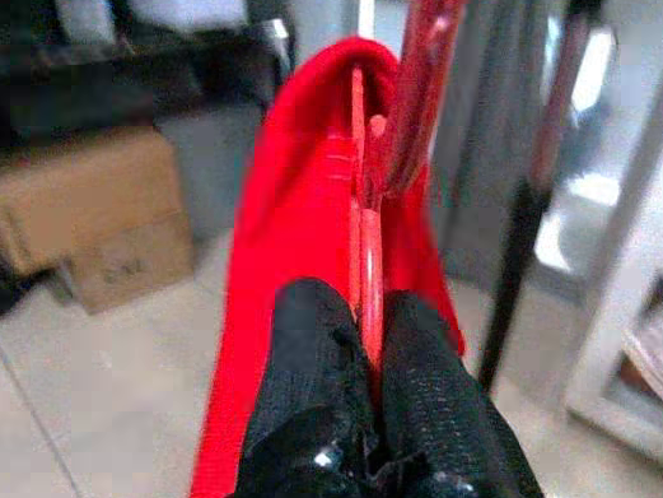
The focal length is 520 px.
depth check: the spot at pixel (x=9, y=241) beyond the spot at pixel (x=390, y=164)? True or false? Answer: true
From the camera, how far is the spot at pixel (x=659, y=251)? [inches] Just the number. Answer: 33.0
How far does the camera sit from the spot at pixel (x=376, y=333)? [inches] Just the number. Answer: 3.2
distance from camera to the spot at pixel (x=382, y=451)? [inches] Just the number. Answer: 2.4
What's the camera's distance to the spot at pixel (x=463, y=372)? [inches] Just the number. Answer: 2.8
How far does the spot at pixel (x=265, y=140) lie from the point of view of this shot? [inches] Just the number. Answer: 6.2
